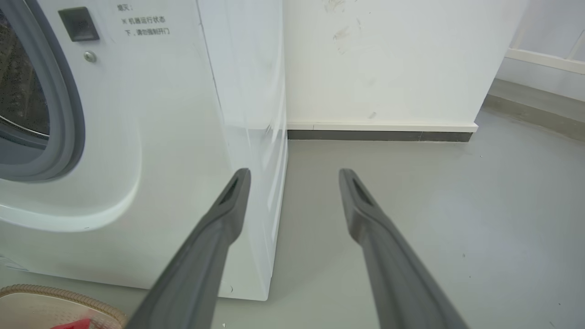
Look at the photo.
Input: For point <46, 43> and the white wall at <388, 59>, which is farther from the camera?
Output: white wall at <388, 59>
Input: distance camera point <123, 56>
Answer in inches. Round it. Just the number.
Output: 6
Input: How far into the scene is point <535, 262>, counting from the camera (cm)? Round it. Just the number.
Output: 48
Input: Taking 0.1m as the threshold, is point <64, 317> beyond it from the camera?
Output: Yes
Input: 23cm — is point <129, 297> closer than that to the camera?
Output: No
